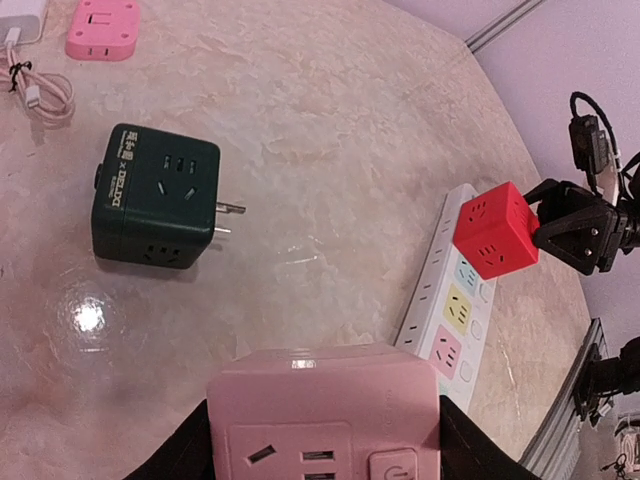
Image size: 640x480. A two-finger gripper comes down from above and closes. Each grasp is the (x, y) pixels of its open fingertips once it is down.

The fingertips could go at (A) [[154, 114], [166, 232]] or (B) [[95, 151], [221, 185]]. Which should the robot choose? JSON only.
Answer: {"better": "B", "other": "finger_hits_object"}

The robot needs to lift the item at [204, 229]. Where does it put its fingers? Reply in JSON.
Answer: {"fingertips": [[75, 191], [221, 218]]}

